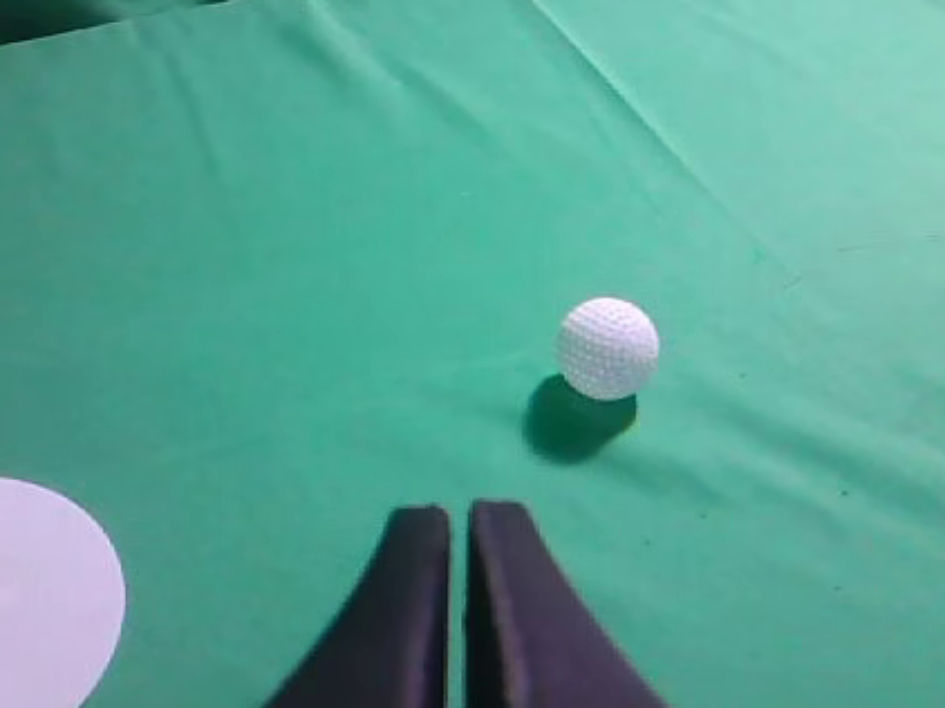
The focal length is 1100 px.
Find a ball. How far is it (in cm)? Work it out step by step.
Position in the image: (610, 346)
Edge pixels: (558, 349), (659, 349)
Apparent size = 659 − 558 = 101 px
Real size ≈ 3.8 cm
Depth = focal length × real size / apparent size = 1100 × 3.8 / 101 = 41.4 cm
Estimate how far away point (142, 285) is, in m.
0.51
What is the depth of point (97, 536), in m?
0.40
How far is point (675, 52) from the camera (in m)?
0.64
